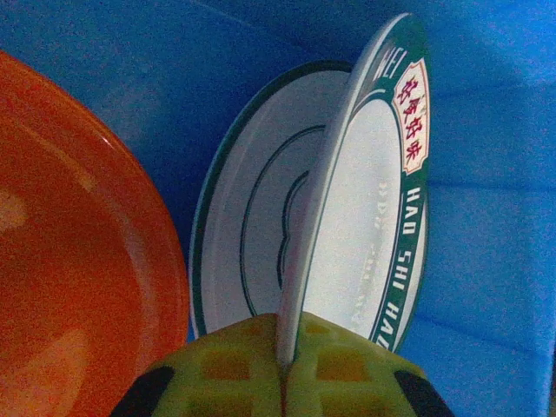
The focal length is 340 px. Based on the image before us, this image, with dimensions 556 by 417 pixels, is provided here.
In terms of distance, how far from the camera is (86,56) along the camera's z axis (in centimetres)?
10.1

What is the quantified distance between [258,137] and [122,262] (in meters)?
0.066

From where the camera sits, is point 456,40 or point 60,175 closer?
point 60,175

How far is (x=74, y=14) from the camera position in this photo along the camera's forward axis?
3.85 inches

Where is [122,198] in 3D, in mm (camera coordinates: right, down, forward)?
(-45, -3, 97)

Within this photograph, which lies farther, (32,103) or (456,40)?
(456,40)

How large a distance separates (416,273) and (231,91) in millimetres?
160

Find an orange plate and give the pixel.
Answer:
(79, 261)

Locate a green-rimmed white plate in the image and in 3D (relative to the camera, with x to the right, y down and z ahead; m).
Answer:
(373, 218), at (0.051, 0.006, 0.180)

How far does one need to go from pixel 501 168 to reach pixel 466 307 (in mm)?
90

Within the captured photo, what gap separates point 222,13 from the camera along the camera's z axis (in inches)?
5.06

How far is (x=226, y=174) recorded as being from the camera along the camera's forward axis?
0.120 m

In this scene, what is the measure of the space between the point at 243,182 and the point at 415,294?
0.150 metres

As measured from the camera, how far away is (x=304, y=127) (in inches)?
5.96

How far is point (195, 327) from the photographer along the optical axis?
0.387ft

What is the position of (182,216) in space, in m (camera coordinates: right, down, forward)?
(-0.036, 0.003, 0.128)

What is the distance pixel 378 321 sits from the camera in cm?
19.6

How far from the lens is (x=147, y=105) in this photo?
0.376 feet

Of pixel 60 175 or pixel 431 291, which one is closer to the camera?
pixel 60 175
